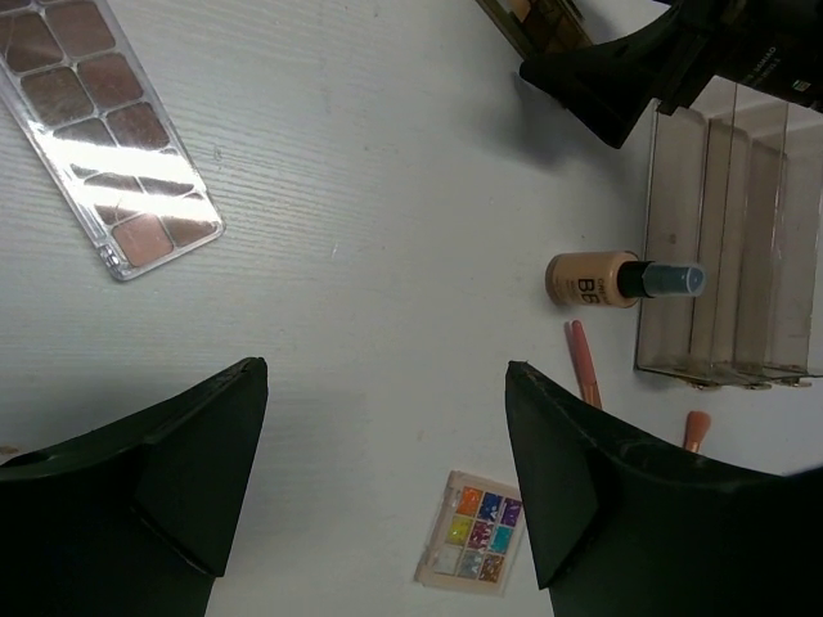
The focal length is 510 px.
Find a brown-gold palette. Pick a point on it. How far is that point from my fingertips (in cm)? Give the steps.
Where the fingertips would meet: pixel (383, 370), depth ≈ 14.9 cm
Brown-gold palette: pixel (75, 86), depth ≈ 20.5 cm
Forward = object depth - fingertip depth = 20.5 - 14.9 = 5.6 cm
Right of the fingertips ≈ -12.9 cm
Down from the fingertips ≈ -11.0 cm
Total distance = √(forward² + right² + down²) = √(5.6² + (-12.9)² + (-11.0)²) = 17.9 cm
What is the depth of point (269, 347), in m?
0.254
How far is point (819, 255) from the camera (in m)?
0.567
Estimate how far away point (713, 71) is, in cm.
25.7
